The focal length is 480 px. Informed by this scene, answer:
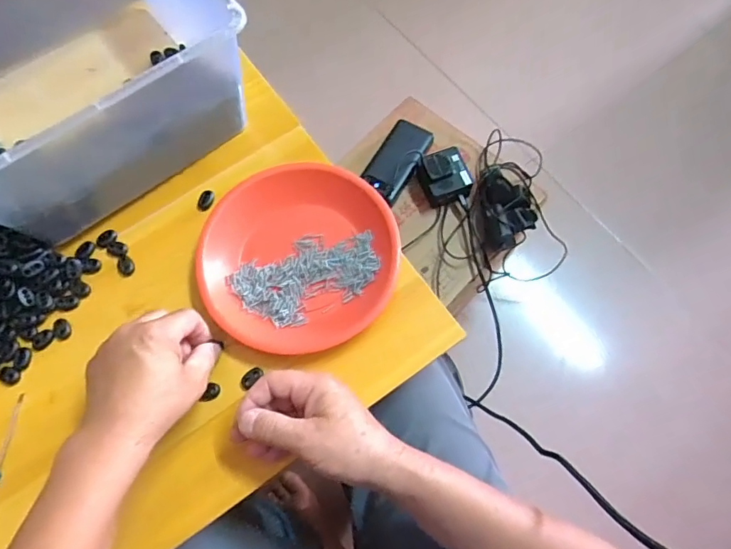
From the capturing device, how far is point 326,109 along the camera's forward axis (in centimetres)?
156.9

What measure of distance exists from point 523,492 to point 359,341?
0.768 metres

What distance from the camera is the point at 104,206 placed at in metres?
0.518

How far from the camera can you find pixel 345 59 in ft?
4.857

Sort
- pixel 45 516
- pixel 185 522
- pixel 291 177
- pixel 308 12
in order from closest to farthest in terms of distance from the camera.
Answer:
pixel 45 516 → pixel 185 522 → pixel 291 177 → pixel 308 12

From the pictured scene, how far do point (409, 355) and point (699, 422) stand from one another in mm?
1340

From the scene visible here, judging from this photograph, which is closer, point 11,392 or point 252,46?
point 11,392

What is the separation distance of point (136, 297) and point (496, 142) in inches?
23.72

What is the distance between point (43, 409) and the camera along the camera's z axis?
1.465 ft

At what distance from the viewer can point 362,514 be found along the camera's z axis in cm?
52.0

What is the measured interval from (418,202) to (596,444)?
1.446 metres

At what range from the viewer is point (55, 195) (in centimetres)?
46.0

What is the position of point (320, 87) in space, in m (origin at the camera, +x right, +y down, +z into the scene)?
(-0.147, -0.609, 1.551)

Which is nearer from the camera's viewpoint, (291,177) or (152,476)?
(152,476)

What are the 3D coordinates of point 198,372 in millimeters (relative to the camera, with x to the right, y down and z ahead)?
(-140, 82, 398)

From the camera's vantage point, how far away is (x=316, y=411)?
375 mm

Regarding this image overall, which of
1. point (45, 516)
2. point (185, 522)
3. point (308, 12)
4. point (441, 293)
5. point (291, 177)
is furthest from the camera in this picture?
point (308, 12)

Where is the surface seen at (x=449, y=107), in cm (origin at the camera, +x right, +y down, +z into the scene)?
(22.7, -45.4, 129.8)

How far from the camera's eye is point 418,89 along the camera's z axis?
135.3 centimetres

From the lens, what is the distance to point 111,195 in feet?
1.690

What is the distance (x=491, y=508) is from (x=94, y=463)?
285 millimetres

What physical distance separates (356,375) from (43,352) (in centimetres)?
30.7

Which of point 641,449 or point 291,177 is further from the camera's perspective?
point 641,449
